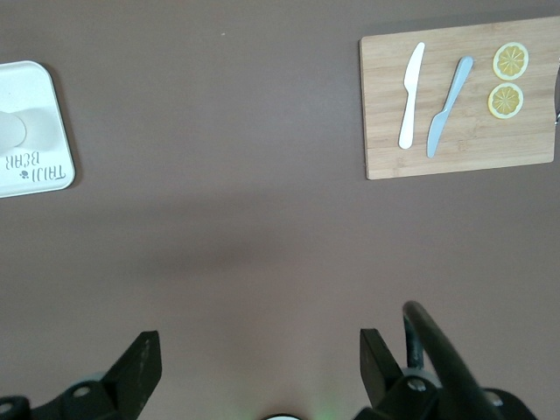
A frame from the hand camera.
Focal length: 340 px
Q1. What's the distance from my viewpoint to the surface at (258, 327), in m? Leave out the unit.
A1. 0.667

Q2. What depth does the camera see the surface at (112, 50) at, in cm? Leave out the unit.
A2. 57.3

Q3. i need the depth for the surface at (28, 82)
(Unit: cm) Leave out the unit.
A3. 58.0

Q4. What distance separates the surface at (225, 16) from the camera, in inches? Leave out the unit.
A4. 22.1

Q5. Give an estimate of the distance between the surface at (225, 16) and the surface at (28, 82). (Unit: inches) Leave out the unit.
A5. 14.1

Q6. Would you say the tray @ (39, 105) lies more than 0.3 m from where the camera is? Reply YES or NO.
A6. YES

